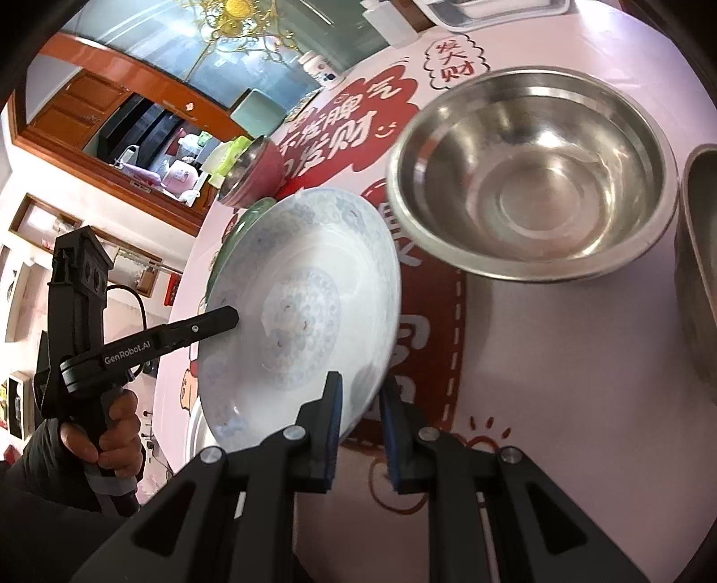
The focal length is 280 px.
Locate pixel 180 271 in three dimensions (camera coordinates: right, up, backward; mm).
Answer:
(-1183, 250, -1523)

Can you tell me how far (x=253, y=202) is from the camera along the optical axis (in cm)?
34.3

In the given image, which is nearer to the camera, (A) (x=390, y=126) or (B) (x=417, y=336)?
(B) (x=417, y=336)

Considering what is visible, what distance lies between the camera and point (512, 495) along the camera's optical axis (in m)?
0.049

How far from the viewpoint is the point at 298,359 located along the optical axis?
0.531 ft

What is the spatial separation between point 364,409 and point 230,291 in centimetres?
16.1

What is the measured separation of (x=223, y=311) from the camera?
0.188 m

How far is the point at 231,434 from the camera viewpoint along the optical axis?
15.7 centimetres

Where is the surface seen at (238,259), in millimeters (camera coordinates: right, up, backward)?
(-98, 40, -205)

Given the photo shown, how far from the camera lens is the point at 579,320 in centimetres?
9.6

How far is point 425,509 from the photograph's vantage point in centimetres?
11.1

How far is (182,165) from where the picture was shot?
122.0 centimetres

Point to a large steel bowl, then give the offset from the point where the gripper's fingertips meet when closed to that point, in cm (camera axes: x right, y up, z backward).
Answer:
(533,175), offset (10.6, 11.9, 0.0)

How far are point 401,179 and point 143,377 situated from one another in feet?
6.358

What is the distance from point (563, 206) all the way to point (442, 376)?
11.8 centimetres

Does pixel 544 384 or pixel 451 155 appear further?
pixel 451 155

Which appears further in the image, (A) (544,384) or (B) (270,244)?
(B) (270,244)

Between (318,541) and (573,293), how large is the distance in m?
0.217
